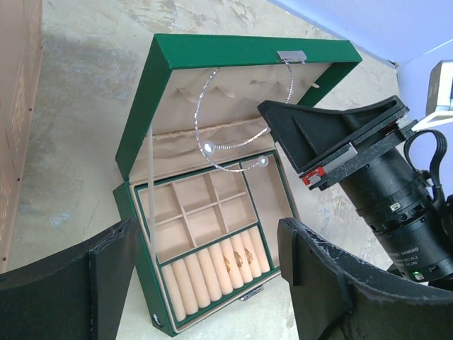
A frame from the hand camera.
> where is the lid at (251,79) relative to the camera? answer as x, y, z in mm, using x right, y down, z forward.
(22, -89, 289)
